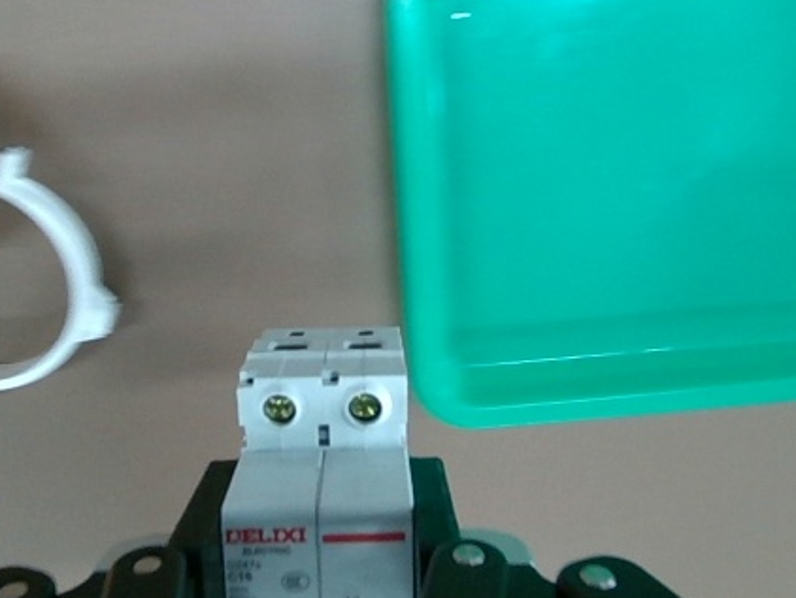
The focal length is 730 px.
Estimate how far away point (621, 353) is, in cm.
42.7
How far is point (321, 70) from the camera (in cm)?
37.5
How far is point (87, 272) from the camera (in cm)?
38.3
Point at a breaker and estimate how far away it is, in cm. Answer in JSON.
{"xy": [319, 500], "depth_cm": 13.6}
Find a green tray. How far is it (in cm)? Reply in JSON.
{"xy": [683, 125], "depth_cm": 39.1}
